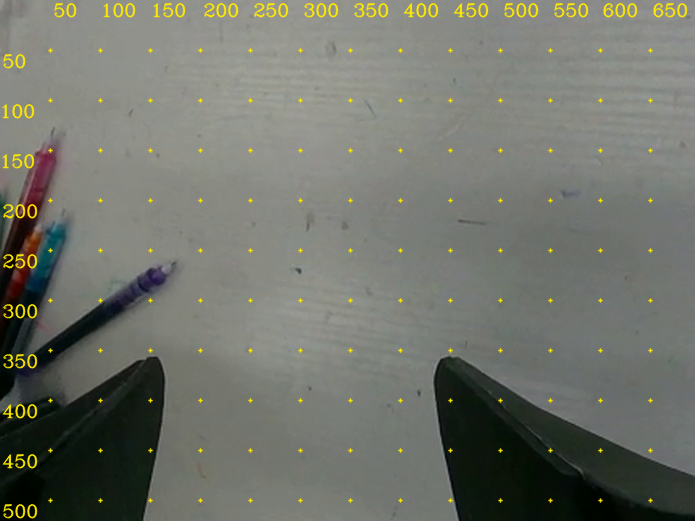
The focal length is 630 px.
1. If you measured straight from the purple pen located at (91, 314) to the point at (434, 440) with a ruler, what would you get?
roughly 17.4 cm
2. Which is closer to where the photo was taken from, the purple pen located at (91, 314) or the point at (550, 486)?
the point at (550, 486)
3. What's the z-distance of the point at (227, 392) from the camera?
roughly 27.2 cm
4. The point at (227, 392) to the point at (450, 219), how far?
roughly 12.5 cm
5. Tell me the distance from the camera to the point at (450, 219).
roughly 22.2 cm
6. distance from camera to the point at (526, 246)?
roughly 21.3 cm
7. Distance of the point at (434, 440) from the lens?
roughly 23.5 cm
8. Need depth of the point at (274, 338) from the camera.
roughly 25.8 cm
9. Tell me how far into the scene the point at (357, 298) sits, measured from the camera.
roughly 24.1 cm
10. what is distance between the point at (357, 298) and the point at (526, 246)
roughly 6.5 cm
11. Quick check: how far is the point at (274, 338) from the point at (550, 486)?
roughly 18.5 cm
